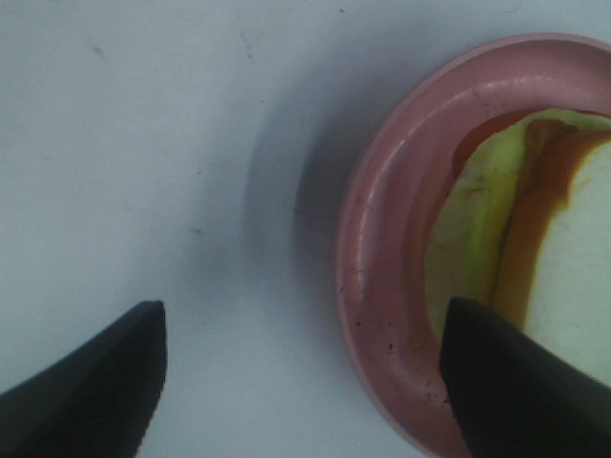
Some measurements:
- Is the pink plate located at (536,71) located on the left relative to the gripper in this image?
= Nope.
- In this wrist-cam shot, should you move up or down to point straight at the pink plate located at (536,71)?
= up
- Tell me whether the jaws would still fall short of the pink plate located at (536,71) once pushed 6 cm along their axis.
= Yep.
